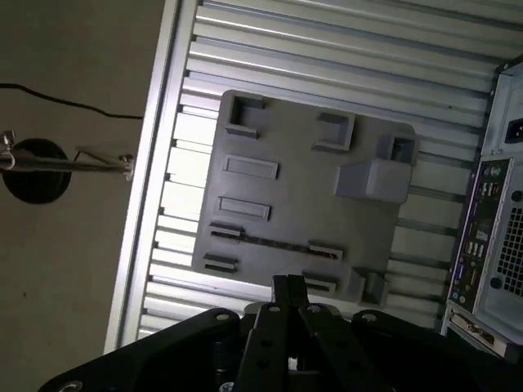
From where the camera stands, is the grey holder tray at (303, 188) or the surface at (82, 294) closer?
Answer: the grey holder tray at (303, 188)
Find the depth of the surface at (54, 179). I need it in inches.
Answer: Close to 43.7in.
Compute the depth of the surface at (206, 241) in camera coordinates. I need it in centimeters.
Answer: Close to 35.8cm.
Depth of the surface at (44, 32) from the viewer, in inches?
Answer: The surface at (44, 32) sits about 44.1in away.
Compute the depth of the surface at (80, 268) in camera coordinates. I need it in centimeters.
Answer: Approximately 114.6cm.
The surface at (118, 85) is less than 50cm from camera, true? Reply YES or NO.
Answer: NO.
